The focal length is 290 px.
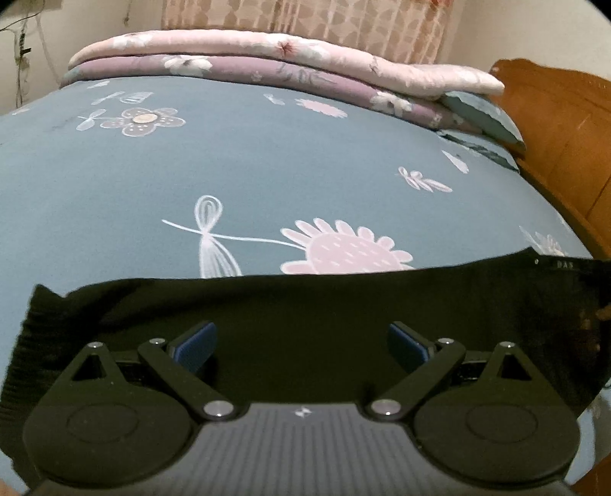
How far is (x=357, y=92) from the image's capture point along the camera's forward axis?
88.0 cm

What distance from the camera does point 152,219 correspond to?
0.249 metres

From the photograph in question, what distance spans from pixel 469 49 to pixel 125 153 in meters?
2.521

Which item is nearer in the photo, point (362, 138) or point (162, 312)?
point (162, 312)

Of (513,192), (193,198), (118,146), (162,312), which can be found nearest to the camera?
(162,312)

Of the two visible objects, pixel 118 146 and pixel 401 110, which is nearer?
pixel 118 146

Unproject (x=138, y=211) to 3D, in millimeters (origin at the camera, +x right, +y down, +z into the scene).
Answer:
(-168, -46, 253)

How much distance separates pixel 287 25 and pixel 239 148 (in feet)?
7.125

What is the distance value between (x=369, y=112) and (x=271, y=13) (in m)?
1.751

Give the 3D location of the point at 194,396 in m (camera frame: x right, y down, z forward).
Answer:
(-0.029, 0.037, 0.065)

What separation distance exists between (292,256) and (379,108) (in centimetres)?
89.8

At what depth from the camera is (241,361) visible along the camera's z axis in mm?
166

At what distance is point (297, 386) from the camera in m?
0.163

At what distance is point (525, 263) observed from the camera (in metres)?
0.335

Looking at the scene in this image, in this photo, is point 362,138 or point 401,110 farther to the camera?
point 401,110

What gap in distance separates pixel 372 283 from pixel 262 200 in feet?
0.512

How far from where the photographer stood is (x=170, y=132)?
411mm

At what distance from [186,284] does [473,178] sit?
0.703 m

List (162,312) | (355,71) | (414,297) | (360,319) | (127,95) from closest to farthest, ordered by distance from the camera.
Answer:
(162,312) → (360,319) → (414,297) → (127,95) → (355,71)

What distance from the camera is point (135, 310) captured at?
157 mm

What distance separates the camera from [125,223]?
23.7cm

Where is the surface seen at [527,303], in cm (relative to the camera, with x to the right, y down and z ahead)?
(28.9, 6.1, 27.6)

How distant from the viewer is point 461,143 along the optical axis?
0.914m
